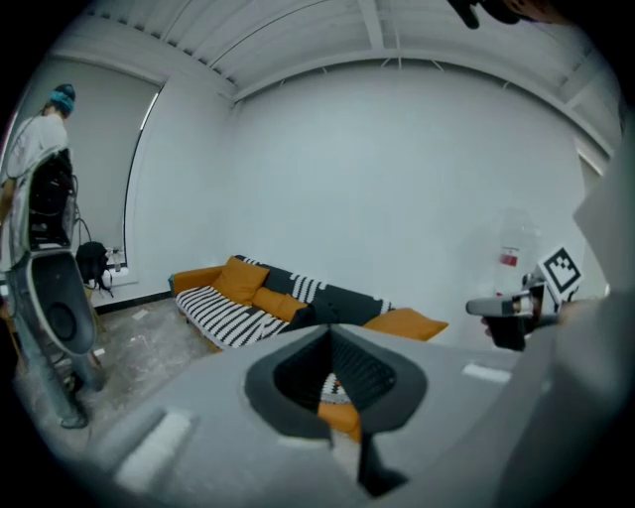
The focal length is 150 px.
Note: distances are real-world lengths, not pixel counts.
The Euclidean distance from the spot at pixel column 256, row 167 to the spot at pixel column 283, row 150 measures 0.3 metres.
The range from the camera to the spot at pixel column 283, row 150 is 1.2 metres.
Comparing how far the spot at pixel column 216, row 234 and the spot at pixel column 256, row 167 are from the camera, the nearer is the spot at pixel column 256, row 167.
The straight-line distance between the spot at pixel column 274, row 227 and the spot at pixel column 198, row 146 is 1.4 metres.
